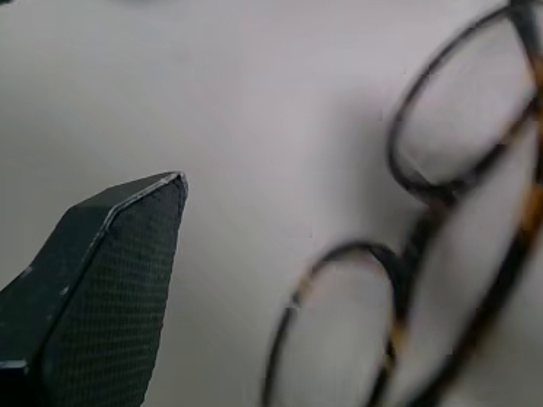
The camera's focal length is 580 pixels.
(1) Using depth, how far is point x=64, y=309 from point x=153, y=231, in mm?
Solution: roughly 27 mm
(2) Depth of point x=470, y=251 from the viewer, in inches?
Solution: Close to 5.0 in.
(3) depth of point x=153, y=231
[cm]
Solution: 9.1 cm, roughly.
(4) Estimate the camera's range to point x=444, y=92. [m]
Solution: Around 0.138 m.
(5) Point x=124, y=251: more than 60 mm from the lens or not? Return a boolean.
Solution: True
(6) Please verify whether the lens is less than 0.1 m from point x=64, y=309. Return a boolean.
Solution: True
